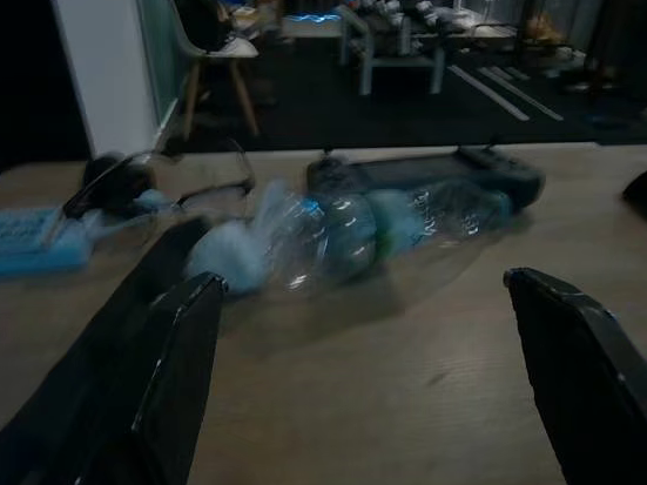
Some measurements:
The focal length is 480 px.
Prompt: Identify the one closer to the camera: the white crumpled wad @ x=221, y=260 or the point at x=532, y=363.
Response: The point at x=532, y=363.

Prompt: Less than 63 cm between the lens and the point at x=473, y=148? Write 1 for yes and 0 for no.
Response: 1

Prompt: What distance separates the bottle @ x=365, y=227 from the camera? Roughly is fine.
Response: About 30 cm.

